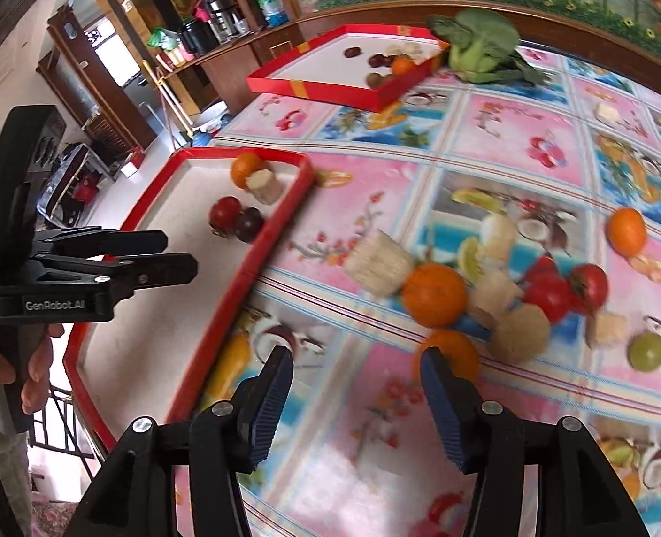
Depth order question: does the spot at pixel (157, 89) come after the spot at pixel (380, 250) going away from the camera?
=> Yes
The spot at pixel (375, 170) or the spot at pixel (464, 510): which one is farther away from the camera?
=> The spot at pixel (375, 170)
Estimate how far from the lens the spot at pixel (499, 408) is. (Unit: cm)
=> 6.8 cm
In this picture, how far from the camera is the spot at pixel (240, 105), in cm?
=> 144.7 cm
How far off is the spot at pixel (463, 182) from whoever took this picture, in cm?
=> 20.4 cm
